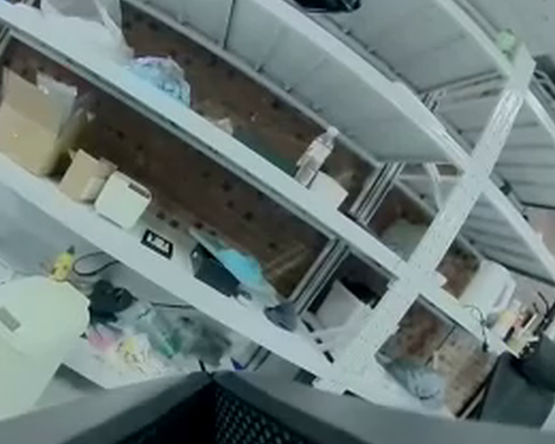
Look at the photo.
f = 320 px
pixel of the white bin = 20,344
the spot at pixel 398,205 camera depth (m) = 1.7
